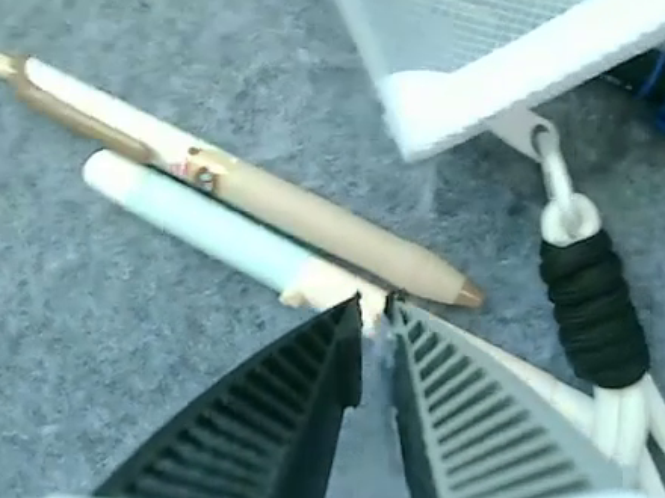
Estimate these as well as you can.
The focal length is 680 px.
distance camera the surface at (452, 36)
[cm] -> Its depth is about 15.2 centimetres.
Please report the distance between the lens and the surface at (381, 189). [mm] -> Roughly 165 millimetres from the viewpoint.
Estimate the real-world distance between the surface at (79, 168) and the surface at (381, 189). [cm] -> 8.3 centimetres or so.
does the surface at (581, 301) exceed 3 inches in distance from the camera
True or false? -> True.
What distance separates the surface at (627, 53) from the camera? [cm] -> Approximately 11.2 centimetres.
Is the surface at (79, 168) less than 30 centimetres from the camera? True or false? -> True.
